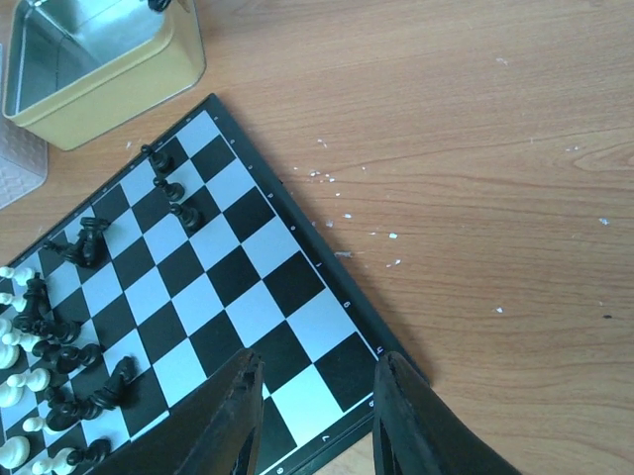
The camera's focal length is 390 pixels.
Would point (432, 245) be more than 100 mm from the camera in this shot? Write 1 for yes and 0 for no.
1
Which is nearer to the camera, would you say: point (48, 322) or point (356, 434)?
point (356, 434)
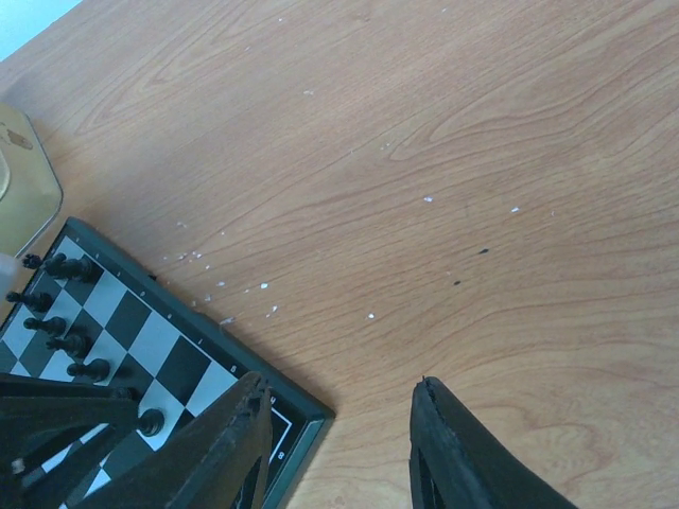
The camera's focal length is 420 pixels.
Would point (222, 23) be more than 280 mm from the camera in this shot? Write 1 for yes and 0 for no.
1
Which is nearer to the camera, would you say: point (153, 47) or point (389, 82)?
point (389, 82)
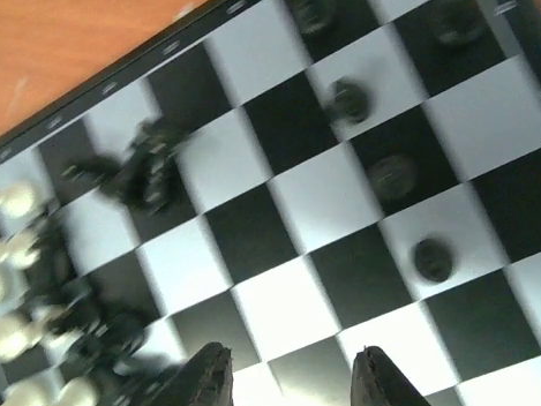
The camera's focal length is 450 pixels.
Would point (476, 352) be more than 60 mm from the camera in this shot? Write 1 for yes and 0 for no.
1
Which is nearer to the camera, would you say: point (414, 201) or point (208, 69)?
point (414, 201)
